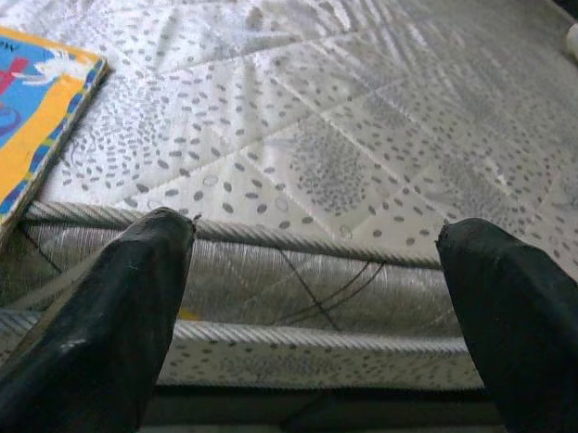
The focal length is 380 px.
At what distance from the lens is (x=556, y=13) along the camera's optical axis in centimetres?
110.0

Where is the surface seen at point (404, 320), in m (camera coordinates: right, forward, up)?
(0.082, 0.269, -0.074)

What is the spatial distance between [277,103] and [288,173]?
8.6 cm

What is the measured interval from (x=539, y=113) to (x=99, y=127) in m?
0.559

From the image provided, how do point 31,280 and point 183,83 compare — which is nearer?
point 31,280

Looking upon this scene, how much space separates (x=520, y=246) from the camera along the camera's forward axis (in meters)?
0.076

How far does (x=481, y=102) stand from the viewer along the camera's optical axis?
0.482 meters

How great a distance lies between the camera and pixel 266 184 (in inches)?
10.30

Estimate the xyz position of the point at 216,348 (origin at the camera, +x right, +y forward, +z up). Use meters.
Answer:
(-0.051, 0.264, -0.092)

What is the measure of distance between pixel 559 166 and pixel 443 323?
0.288 meters

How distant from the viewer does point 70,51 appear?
0.272m

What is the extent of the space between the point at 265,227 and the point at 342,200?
7.0 cm

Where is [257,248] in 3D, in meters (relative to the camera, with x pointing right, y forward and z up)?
(-0.019, 0.231, -0.019)

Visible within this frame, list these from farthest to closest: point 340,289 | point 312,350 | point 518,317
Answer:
point 312,350 → point 340,289 → point 518,317

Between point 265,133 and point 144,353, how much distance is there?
245 mm

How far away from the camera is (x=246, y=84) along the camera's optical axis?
0.331 meters

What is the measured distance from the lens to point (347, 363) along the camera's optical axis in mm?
309

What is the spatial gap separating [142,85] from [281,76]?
0.132 m

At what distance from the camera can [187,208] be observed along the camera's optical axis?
0.752 feet

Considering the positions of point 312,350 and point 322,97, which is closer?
point 312,350

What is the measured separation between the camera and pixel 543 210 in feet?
1.187

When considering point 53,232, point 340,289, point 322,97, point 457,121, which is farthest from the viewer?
point 457,121
